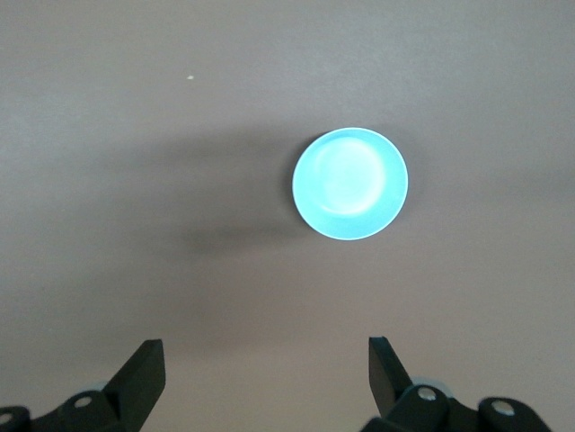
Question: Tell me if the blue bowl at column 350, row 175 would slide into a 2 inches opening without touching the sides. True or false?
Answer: false

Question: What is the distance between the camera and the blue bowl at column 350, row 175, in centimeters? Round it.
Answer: 40 centimeters

